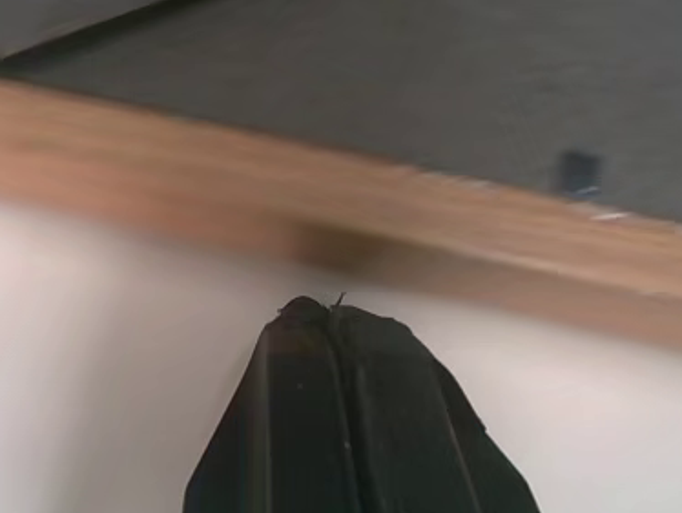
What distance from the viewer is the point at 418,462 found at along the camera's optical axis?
0.064 meters

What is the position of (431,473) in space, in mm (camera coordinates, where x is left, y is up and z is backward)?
(-8, -19, -63)

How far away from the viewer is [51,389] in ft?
0.322

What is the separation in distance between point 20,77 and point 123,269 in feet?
0.109

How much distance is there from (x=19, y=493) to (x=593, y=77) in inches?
3.64

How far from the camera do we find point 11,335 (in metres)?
0.100

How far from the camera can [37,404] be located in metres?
0.097

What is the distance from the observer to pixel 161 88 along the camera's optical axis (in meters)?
0.082

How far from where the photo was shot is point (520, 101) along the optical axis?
90 mm

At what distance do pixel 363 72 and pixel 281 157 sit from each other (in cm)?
1.6

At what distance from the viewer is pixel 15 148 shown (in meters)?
0.081

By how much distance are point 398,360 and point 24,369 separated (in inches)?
2.19

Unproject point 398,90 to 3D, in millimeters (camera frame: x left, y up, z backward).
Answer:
(-7, 20, -87)

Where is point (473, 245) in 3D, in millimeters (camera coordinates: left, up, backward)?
(-15, 1, -85)

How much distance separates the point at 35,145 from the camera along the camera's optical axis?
8.0cm

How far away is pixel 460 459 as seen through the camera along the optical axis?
0.219ft

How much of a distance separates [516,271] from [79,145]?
0.053m

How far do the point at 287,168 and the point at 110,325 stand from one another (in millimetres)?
39
